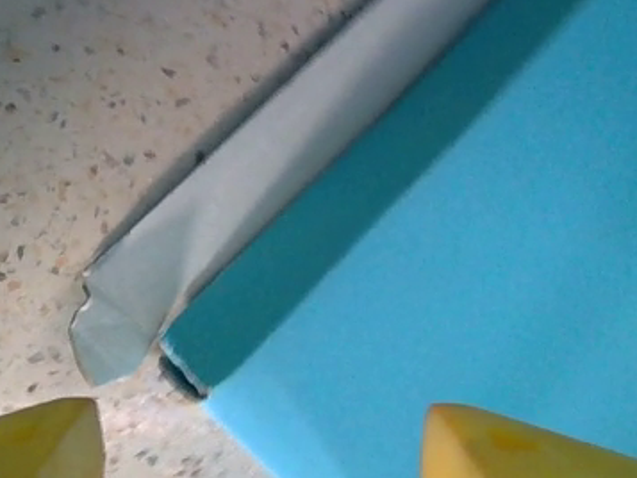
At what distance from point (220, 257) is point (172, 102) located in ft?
0.130

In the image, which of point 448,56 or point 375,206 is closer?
point 375,206

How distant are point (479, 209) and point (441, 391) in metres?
0.045

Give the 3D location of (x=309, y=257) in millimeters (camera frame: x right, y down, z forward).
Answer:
(-2, 4, 158)

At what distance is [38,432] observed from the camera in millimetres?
78

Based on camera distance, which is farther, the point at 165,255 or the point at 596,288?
the point at 596,288

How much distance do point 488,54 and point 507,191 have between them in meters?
0.037

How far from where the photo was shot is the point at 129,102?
0.154 meters

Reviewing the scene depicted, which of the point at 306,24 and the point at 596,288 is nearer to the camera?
the point at 306,24

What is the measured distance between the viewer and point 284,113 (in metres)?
0.173

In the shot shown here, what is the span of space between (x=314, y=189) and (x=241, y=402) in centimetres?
5.6

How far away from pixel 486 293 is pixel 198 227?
0.072m

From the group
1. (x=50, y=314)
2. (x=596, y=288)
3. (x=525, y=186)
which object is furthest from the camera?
(x=596, y=288)

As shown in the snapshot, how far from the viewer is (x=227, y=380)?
0.146 m

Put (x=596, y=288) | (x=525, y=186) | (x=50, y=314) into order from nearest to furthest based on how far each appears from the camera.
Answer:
(x=50, y=314) < (x=525, y=186) < (x=596, y=288)

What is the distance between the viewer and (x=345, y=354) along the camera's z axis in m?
0.158

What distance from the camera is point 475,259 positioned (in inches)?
6.77

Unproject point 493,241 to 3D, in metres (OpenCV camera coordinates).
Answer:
(0.042, 0.000, 0.174)

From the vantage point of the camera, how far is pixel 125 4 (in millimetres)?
149

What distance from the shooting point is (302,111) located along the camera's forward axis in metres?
0.175

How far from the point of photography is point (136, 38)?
0.497 ft

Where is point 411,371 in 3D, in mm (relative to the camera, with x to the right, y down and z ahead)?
(21, 31, 169)

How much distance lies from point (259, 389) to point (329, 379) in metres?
0.017
